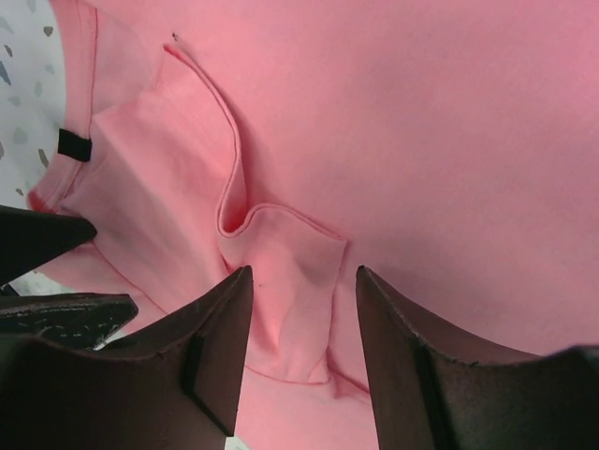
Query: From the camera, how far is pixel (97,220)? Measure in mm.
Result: 239 mm.
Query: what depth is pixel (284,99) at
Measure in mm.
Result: 155 mm.
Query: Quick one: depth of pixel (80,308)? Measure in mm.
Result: 160 mm.
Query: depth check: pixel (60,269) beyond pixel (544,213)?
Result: Yes.
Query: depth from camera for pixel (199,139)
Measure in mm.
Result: 182 mm.
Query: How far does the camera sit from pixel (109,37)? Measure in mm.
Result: 187 mm.
